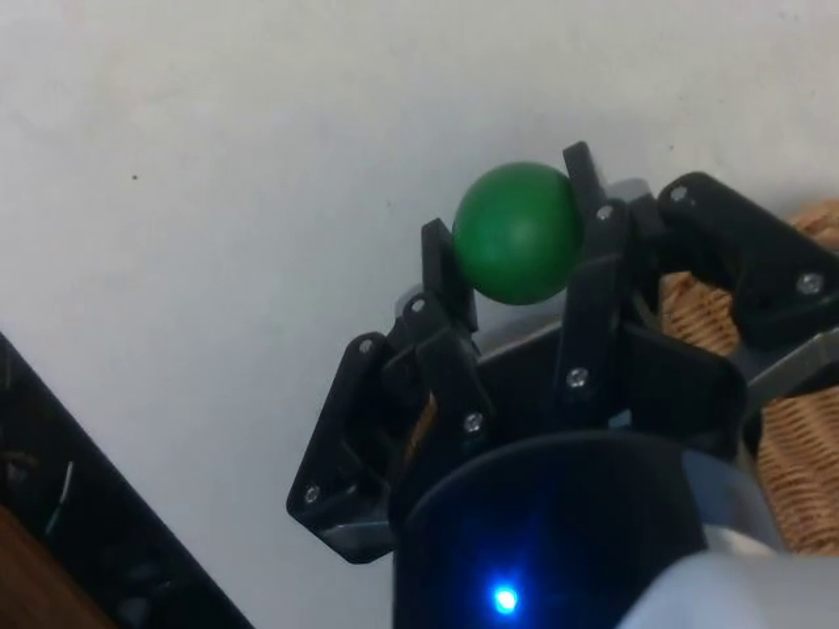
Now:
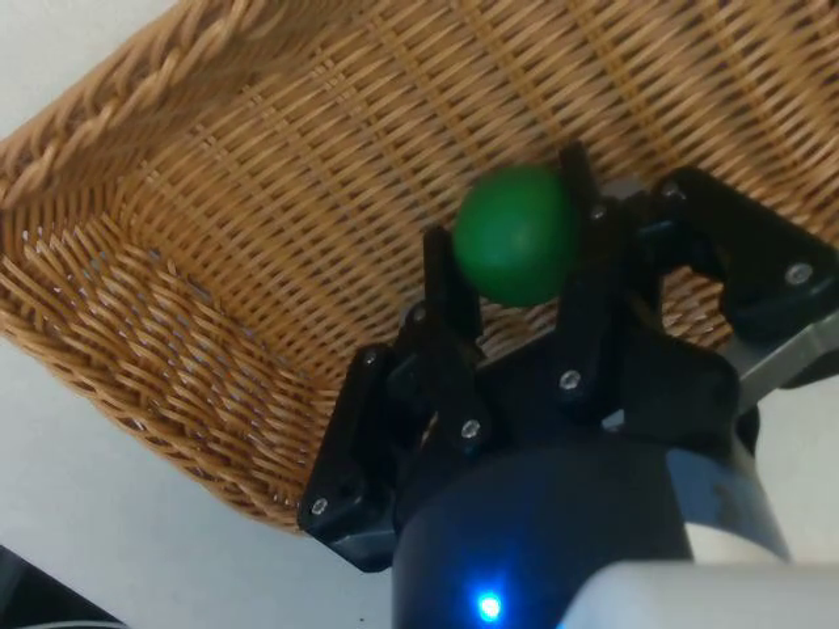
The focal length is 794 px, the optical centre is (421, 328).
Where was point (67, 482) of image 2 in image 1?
[317, 574]
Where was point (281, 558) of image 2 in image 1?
out of view
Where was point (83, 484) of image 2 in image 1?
[328, 576]
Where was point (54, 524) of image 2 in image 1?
[292, 605]
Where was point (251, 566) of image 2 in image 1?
out of view
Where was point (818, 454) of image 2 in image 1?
out of view
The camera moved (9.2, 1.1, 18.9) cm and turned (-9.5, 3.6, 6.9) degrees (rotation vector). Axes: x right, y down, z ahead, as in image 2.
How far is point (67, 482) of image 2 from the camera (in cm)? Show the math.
Same point in image 1: (317, 574)
Lens distortion: small
Corrected for the turn = (317, 574) rotated by (9.5, -3.6, -6.9) degrees = (292, 451)
Shift in x = 292 - 67 = 225 px
Pixels from centre = 292 - 421 = -129 px
Depth = (focal length * move right - pixels from centre * move ahead) / shift = (794 * 9.2 - (-129) * 18.9) / 225 = (7304.8 - (-2438.1)) / 225 = 9742.9 / 225 = 43.3 cm
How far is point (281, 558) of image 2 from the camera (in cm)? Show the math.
Same point in image 1: out of view, so can't triangulate
Estimated depth: about 47.5 cm
